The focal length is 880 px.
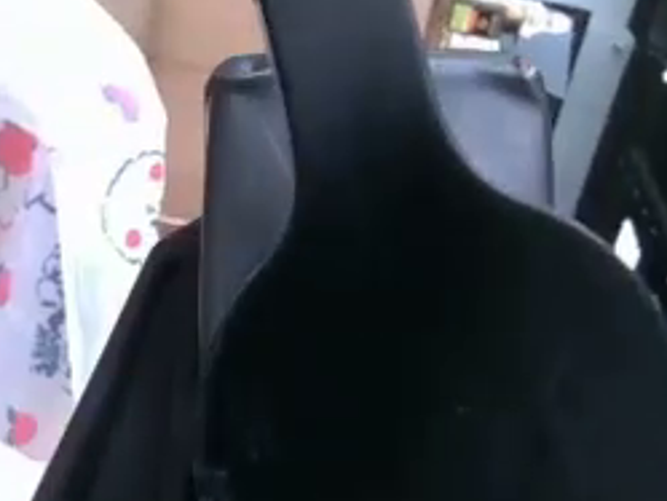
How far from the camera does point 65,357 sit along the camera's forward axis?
535 millimetres

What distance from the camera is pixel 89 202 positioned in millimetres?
508

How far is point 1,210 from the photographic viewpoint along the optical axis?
537mm

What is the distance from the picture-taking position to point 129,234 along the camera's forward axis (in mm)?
512

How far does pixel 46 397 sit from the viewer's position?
1.777 ft

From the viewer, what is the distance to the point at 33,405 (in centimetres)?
54.6

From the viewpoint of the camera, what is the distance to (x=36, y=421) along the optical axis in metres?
0.547

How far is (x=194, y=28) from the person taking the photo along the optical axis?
814mm
